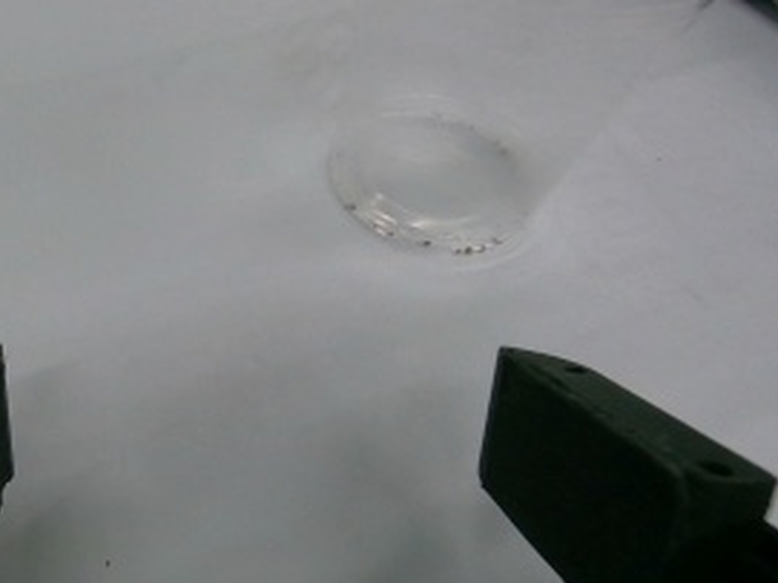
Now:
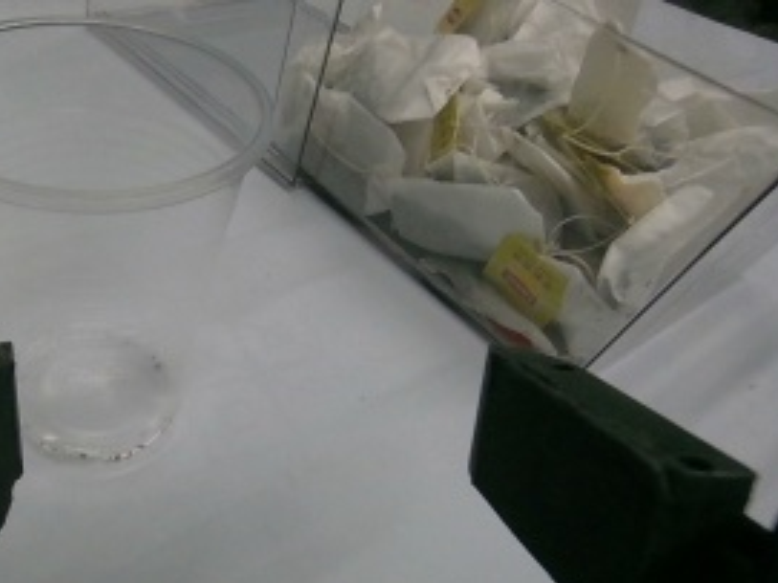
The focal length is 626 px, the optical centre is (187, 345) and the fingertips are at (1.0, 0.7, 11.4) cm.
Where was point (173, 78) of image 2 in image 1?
out of view
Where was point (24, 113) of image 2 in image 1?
out of view
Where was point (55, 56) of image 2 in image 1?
out of view
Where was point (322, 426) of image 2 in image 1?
[732, 239]
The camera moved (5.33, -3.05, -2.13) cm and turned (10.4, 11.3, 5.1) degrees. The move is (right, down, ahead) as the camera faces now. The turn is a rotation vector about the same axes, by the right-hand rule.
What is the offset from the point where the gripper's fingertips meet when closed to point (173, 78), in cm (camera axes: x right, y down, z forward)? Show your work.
Same point in image 1: out of view, so can't triangulate
Depth ≈ 14.3 cm
Right of the camera = (x - centre x) · depth / focal length = (173 - 187) · 14.3 / 626 = -0.3 cm
Down from the camera = (y - centre y) · depth / focal length = (78 - 345) · 14.3 / 626 = -6.1 cm
Offset = (right, down, depth) - fingertips = (-0.3, -6.1, 14.3) - (1.0, 0.7, 11.4) = (-1.3, -6.8, 2.9) cm
Between the fingers? no
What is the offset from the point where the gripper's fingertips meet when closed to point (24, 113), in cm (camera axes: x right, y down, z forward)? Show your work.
Same point in image 1: out of view, so can't triangulate
Depth ≈ 14.2 cm
Right of the camera = (x - centre x) · depth / focal length = (24 - 187) · 14.2 / 626 = -3.7 cm
Down from the camera = (y - centre y) · depth / focal length = (113 - 345) · 14.2 / 626 = -5.3 cm
Offset = (right, down, depth) - fingertips = (-3.7, -5.3, 14.2) - (1.0, 0.7, 11.4) = (-4.7, -6.0, 2.8) cm
Between the fingers? no
